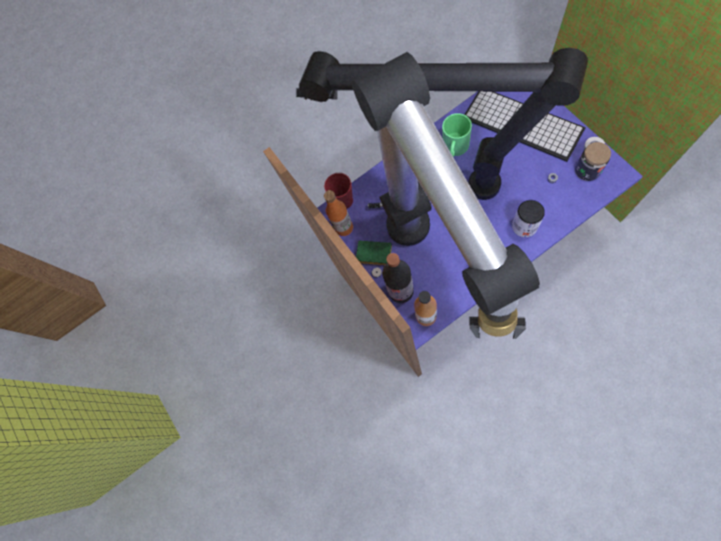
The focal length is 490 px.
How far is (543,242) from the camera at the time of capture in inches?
57.01

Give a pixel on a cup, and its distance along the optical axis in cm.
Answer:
[340, 187], 155.7 cm

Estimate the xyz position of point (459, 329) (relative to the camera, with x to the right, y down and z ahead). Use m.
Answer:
(0.411, 0.246, 2.039)

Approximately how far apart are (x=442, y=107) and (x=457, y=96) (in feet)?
0.30

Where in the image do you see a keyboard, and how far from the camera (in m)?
(542, 139), 1.528 m

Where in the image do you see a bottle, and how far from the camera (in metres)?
[425, 308], 1.265 metres

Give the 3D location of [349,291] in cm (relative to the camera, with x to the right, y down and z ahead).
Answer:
(-5.0, 9.3, 215.7)

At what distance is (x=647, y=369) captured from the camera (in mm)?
1890

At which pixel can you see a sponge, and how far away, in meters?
(373, 252), 1.490 meters

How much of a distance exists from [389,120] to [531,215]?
642 mm

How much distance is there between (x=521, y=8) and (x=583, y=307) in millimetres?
1548

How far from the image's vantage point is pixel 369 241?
1.50 meters

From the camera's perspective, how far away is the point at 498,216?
1491 millimetres

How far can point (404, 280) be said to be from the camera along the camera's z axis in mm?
1269

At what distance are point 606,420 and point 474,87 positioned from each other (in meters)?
1.44

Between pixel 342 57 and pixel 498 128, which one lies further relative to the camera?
pixel 342 57

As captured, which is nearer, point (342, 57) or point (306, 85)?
point (306, 85)

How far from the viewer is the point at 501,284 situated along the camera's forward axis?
0.91 metres

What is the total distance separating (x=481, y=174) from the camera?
138.4 cm

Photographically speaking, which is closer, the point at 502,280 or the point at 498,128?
the point at 502,280

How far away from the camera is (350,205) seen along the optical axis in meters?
1.56
